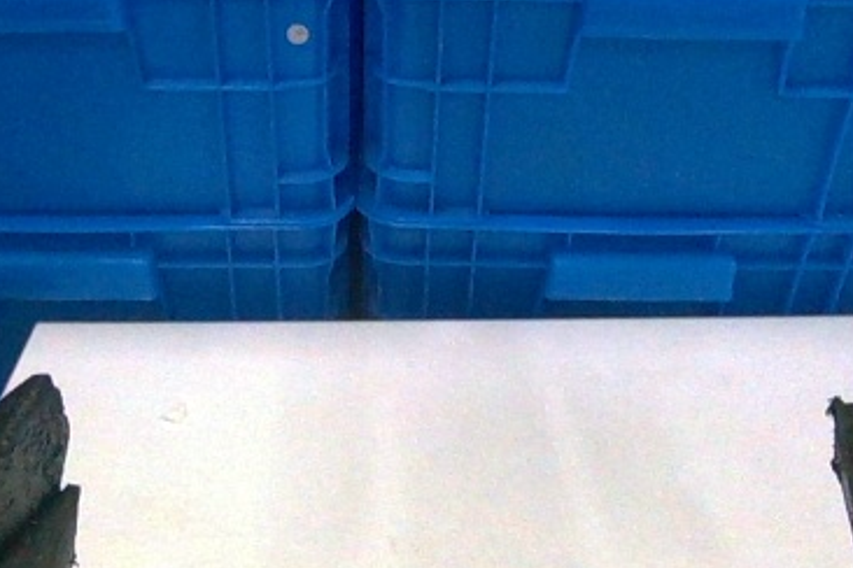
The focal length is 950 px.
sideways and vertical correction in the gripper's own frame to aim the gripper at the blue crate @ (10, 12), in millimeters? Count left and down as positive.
(174, 74)

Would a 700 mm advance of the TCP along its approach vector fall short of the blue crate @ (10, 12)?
No.

